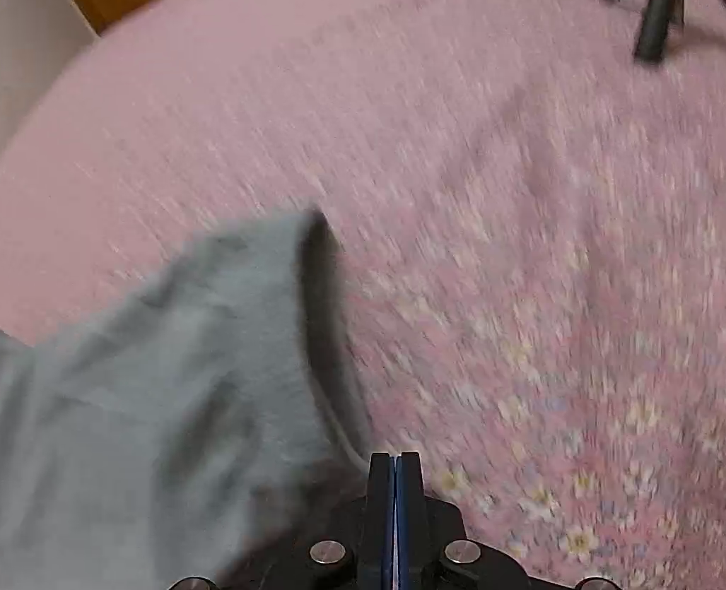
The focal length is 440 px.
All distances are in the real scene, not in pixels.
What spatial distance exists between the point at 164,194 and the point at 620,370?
267 mm

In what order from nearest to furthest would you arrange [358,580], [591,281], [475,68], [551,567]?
[358,580]
[551,567]
[591,281]
[475,68]

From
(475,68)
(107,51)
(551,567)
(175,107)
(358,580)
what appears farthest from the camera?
(107,51)

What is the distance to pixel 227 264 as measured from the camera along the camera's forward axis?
177 millimetres

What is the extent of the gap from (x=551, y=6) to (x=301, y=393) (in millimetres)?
345

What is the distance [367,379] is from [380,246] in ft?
0.18

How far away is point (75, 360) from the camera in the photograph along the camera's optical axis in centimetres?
18.8

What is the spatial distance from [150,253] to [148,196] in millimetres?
62

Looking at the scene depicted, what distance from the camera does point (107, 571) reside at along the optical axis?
0.13 m

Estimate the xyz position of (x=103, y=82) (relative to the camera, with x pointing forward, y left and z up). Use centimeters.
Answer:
(55.4, 41.7, 35.4)

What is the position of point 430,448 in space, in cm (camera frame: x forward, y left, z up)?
(12.4, -2.0, -4.6)

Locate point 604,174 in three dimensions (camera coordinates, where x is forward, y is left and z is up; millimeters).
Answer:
(162, -100, 55)

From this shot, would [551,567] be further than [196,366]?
No

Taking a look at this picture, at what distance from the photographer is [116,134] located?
368 mm

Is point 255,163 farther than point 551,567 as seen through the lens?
Yes

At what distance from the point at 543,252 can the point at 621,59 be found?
177mm

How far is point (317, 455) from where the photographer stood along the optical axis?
0.407 ft

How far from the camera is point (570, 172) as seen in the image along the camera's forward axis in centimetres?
16.8

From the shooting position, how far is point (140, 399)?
162 mm

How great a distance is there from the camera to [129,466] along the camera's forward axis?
0.487 feet

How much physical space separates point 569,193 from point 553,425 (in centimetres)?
9.6

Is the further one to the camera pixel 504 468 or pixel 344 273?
pixel 344 273

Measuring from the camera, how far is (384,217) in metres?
0.18
